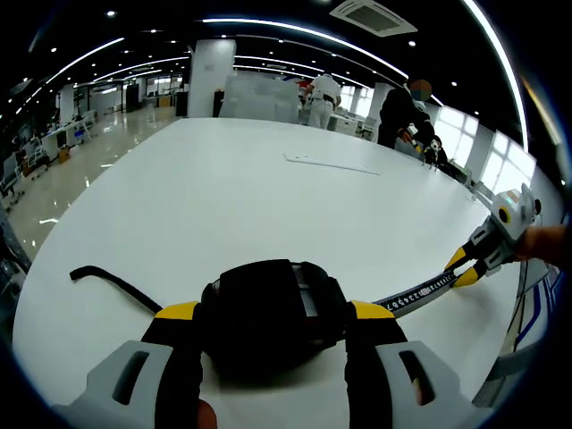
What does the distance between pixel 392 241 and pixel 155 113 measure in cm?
565.2

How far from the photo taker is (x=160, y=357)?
4.8 centimetres

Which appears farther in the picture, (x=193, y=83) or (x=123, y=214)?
(x=193, y=83)

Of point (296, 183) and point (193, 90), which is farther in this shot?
point (193, 90)

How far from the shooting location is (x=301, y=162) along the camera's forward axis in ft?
1.53

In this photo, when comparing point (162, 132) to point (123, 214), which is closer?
point (123, 214)

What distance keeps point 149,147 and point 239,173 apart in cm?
32.7

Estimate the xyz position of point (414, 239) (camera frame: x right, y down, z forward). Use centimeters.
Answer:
(24.0, 3.8, 28.3)

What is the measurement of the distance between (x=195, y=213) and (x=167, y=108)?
5546mm

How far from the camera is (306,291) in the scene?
3.15 inches

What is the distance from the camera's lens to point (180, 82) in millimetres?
3495

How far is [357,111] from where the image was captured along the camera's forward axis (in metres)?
5.32

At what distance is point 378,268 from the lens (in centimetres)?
21.4

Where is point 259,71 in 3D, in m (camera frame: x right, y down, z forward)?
(-0.783, -5.017, 5.035)

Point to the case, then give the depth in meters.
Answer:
[273,313], 0.072 meters

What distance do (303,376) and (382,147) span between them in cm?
127.5

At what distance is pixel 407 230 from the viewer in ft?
0.99

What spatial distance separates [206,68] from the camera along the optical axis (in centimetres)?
282.0
